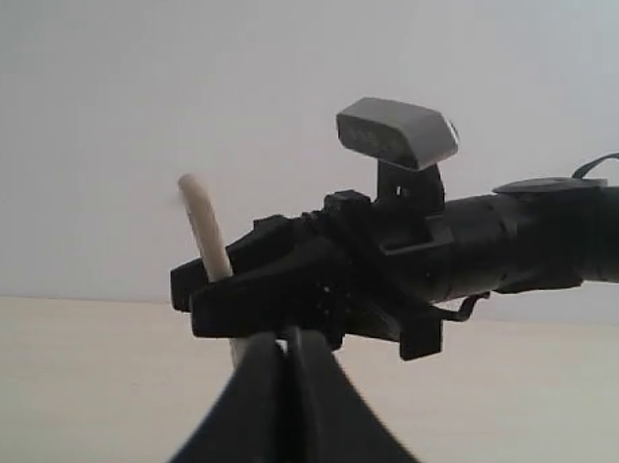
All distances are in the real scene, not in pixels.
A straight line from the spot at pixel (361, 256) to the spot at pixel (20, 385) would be 16 inches long.
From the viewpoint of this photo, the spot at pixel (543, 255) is 14 inches away.
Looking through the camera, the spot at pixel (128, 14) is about 26 inches away.
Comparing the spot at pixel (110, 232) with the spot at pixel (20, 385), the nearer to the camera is the spot at pixel (20, 385).
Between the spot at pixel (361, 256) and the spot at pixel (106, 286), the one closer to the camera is the spot at pixel (361, 256).
